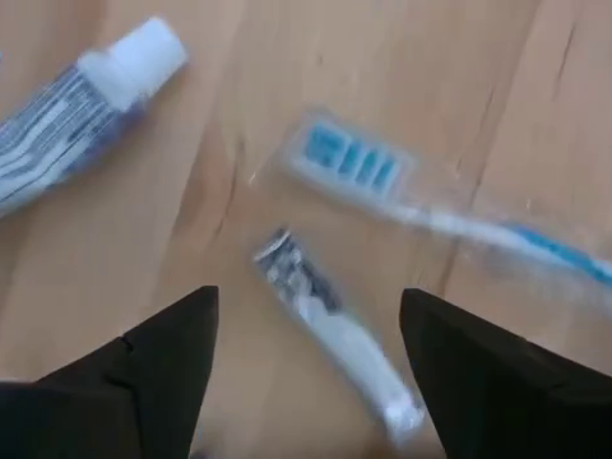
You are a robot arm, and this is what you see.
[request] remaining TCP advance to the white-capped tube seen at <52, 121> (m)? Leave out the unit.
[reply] 0.020
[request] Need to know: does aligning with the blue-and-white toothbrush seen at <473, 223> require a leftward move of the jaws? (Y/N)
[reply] N
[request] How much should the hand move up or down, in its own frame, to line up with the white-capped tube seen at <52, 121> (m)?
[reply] 0.044 up
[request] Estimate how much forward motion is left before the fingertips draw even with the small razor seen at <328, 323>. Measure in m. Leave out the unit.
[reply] 0.011
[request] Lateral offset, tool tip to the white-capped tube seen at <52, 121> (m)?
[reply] 0.072 to the left
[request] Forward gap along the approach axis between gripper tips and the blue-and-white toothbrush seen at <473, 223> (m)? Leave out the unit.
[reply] 0.032
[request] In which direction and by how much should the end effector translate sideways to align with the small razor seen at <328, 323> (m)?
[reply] 0.005 to the right
